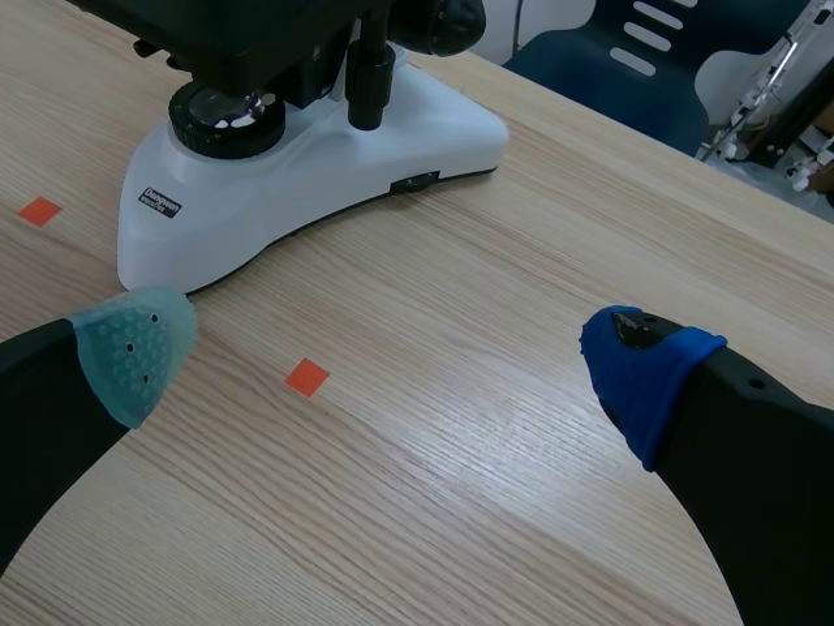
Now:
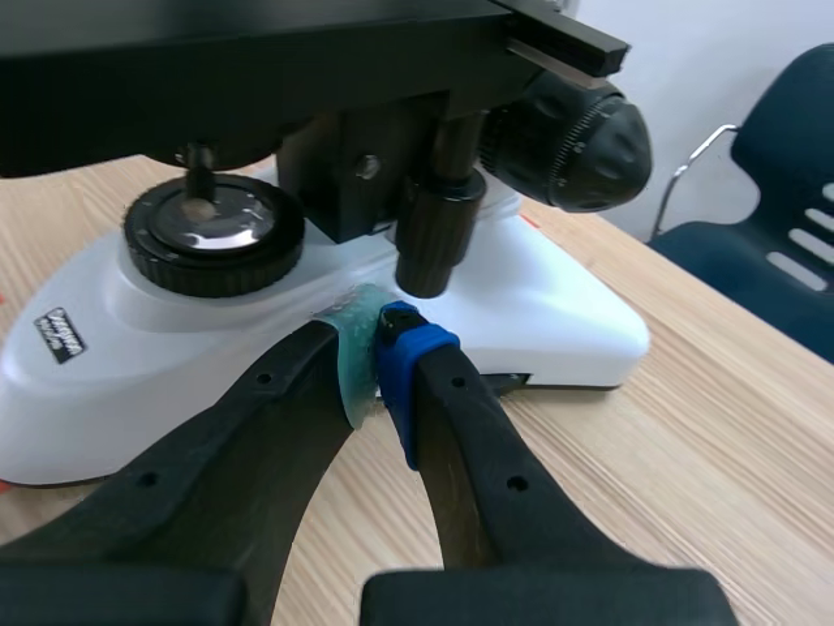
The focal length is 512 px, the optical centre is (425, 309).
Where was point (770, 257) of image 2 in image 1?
[612, 53]
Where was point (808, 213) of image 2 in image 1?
[636, 5]
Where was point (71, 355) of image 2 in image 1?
[174, 212]
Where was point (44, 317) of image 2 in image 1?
[143, 195]
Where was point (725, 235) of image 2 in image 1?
[572, 38]
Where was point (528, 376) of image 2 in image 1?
[438, 173]
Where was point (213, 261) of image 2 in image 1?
[237, 135]
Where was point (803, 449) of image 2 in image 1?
[611, 183]
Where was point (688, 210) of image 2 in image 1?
[539, 23]
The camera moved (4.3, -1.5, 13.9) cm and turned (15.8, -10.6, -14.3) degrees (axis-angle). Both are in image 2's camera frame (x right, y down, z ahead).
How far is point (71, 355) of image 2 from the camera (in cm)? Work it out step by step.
Match in image 1: (174, 212)
Lens distortion: small
With the camera's turn undone = (174, 212) rotated by (-15.8, 10.6, 14.3) degrees = (299, 313)
Parallax in x = 299 - 71 = 228 px
Pixels from centre = 299 - 425 = -126 px
Depth = (focal length × move right - pixels from centre × move ahead) / parallax = (512 × 4.3 - (-126) × 13.9) / 228 = (2201.6 - (-1751.4)) / 228 = 3953 / 228 = 17.3 cm
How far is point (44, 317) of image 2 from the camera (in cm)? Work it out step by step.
Match in image 1: (143, 195)
Lens distortion: small
With the camera's turn undone = (143, 195) rotated by (-15.8, 10.6, 14.3) degrees = (279, 292)
Parallax in x = 279 - 44 = 235 px
Pixels from centre = 279 - 425 = -146 px
Depth = (focal length × move right - pixels from centre × move ahead) / parallax = (512 × 4.3 - (-146) × 13.9) / 235 = (2201.6 - (-2029.4)) / 235 = 4231 / 235 = 18.0 cm
